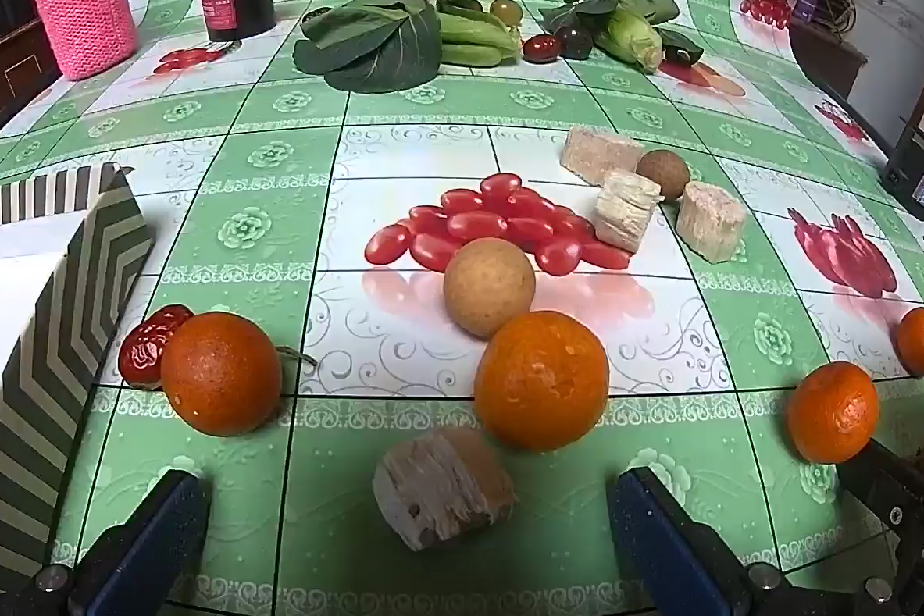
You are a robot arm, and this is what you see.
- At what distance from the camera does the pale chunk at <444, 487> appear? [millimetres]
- 92 millimetres
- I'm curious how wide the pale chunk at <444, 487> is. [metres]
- 0.027 metres
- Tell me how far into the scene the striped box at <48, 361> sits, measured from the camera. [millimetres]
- 108 millimetres
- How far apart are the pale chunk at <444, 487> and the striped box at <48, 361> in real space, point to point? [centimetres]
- 11.2 centimetres
